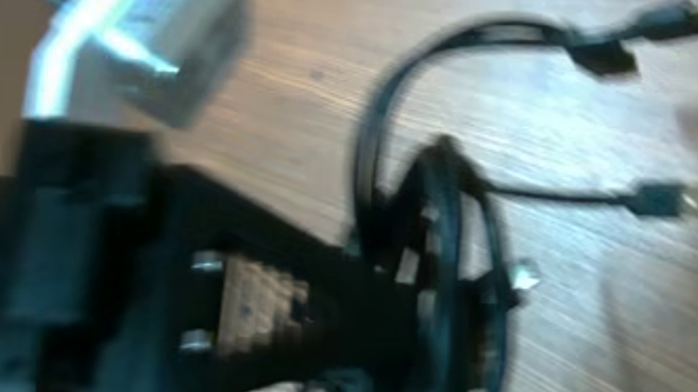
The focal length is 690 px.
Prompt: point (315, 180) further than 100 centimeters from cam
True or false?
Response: False.

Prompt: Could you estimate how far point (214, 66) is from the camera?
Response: 20.9 centimeters.

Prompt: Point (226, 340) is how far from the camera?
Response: 17.9 centimeters.

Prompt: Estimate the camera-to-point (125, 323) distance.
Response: 17.2 centimeters.

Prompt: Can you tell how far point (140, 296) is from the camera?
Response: 17.3 centimeters.

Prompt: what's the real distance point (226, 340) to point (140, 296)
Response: 2.4 centimeters.

